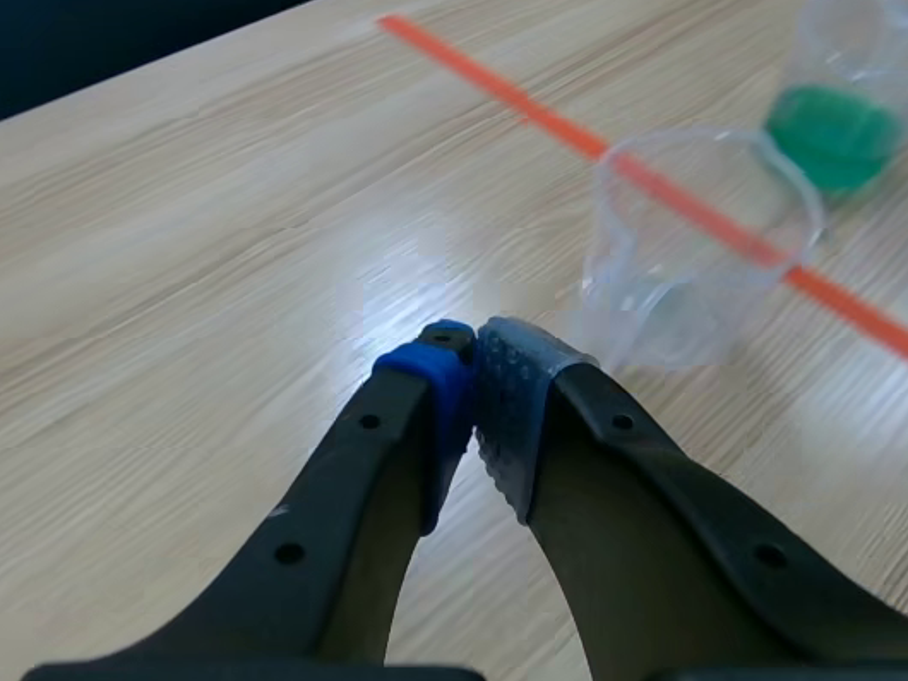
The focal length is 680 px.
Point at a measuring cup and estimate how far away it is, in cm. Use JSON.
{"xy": [660, 258], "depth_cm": 37.4}
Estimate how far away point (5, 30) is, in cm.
46.6
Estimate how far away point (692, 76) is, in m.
0.497
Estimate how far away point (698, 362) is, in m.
0.343
